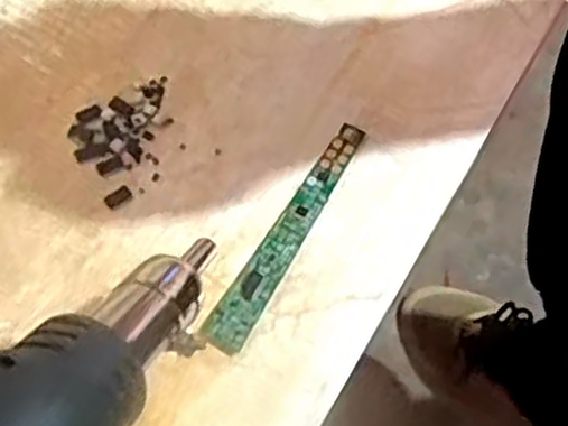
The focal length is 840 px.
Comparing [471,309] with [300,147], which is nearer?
[300,147]

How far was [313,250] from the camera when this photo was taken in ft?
1.037

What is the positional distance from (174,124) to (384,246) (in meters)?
0.097

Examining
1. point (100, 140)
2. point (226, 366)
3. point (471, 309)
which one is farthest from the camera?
point (471, 309)

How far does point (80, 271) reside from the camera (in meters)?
0.313

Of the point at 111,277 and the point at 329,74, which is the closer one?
the point at 111,277

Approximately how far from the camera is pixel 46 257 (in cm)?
31.5

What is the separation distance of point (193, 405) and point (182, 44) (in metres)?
0.148

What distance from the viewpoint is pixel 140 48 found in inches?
13.68

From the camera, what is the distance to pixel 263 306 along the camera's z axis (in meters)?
0.307

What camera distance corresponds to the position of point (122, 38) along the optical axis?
0.349 metres

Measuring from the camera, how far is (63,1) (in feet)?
1.166

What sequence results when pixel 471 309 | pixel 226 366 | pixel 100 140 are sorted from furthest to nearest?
pixel 471 309 → pixel 100 140 → pixel 226 366

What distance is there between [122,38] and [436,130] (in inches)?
5.35

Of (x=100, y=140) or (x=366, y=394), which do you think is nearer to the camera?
(x=100, y=140)

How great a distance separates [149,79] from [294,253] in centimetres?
9.6

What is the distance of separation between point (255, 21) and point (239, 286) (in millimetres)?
116

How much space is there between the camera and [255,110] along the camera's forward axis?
341 millimetres

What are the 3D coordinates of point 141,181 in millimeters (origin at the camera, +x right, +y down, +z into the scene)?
(-56, -12, 326)

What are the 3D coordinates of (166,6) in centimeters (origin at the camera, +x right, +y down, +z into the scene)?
(-5.0, -8.9, 35.5)

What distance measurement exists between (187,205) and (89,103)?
61mm

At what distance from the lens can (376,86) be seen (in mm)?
342

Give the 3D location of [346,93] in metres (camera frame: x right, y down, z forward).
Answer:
(0.026, -0.049, 0.342)
